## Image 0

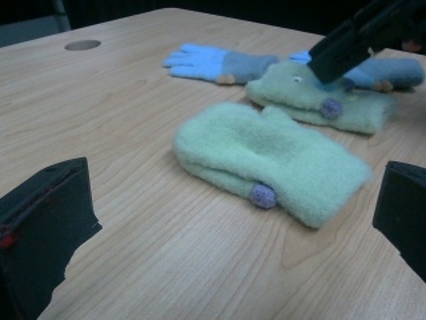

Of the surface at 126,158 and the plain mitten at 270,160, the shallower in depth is the plain mitten at 270,160.
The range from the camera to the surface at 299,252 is 146 mm.
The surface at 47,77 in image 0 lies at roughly 317 mm from the camera.
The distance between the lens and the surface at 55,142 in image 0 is 221 mm.
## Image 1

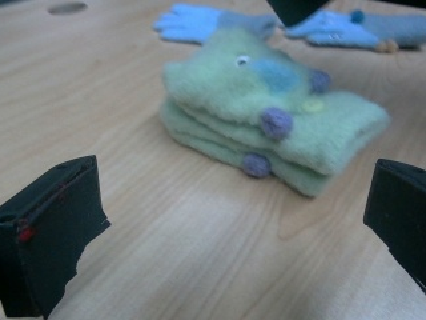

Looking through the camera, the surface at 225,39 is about 169 mm away.
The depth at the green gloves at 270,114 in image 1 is 141 mm.
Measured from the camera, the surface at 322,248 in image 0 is 148 mm away.
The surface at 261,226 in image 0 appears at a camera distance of 159 mm.
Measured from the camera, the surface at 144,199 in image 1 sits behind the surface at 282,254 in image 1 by 22 mm.
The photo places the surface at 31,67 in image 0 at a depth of 344 mm.
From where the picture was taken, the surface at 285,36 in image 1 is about 294 mm away.
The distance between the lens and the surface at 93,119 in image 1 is 204 mm.
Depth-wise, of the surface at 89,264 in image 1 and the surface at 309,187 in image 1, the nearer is the surface at 89,264 in image 1.
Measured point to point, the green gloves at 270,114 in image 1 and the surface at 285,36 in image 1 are 190 mm apart.
